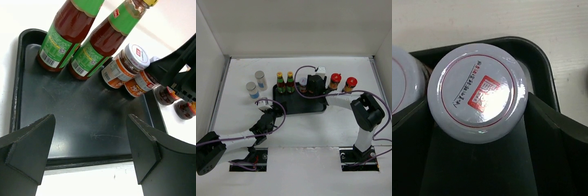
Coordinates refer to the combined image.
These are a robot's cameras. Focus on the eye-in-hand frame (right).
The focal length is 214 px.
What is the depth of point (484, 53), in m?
0.131
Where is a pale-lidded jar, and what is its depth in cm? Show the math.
Location: (474, 84)
Endpoints: (428, 94), (527, 94)
Apparent span = 527 - 428 = 99 px
Physical span ≈ 5.8 cm
Depth = focal length · physical span / apparent span = 214 · 5.8 / 99 = 12.5 cm
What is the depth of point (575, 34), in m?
0.232
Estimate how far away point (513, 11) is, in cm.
24.4
